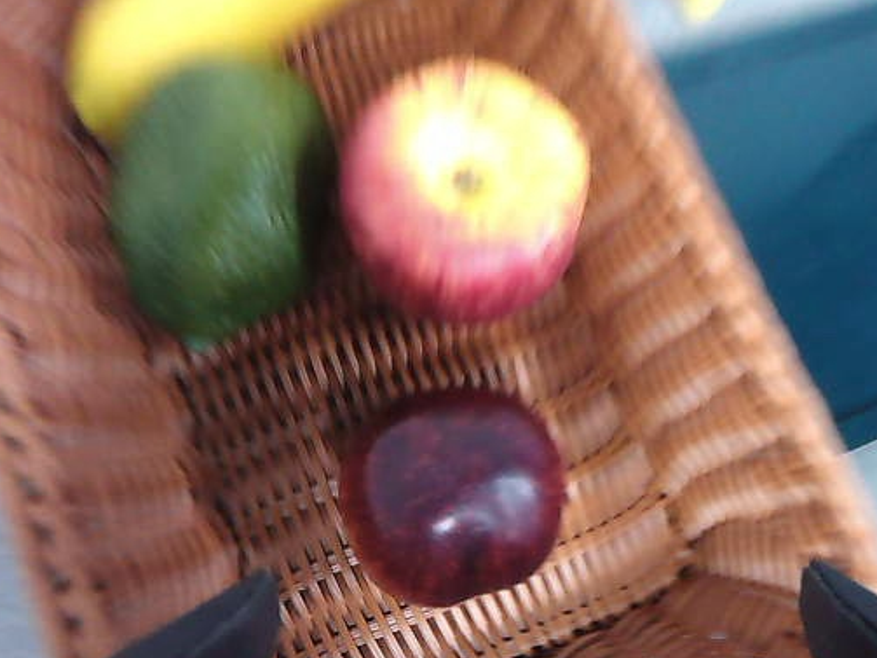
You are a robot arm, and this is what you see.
To center on the green fruit at (222, 192), the arm must translate left.
To center on the long yellow banana at (140, 27), the arm must translate left.
To center on the red-and-yellow apple at (466, 161), the arm must translate left.
Only counting the approach direction, the green fruit at (222, 192) is forward of the fingertip plane by 10.8 centimeters.
The gripper's vertical error to the green fruit at (222, 192), expressed in its own frame, is 4.9 centimeters up.
The long yellow banana at (140, 27) has a depth from the camera of 22.7 centimeters.
Moving straight along its axis, the tool tip reaches the level of the red-and-yellow apple at (466, 161) after 11.2 centimeters.
